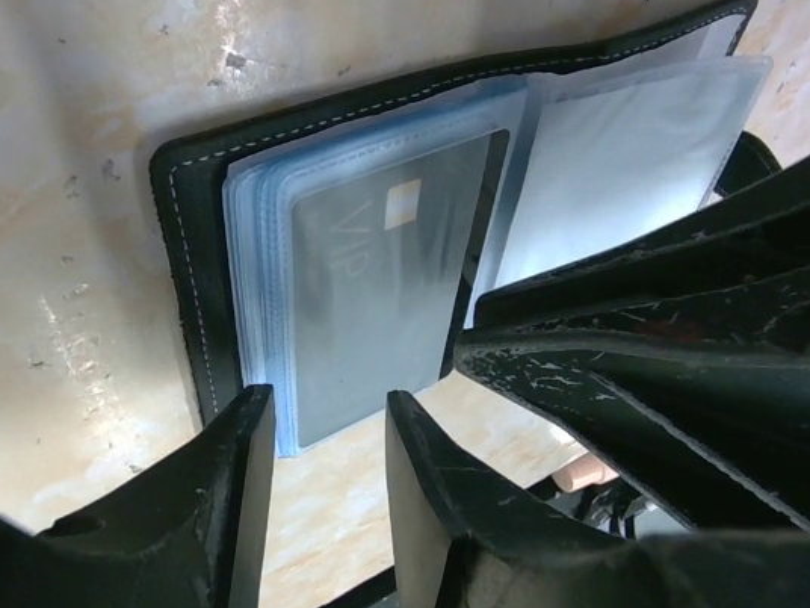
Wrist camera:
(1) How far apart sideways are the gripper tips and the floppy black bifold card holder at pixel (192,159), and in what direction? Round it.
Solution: 2 cm to the left
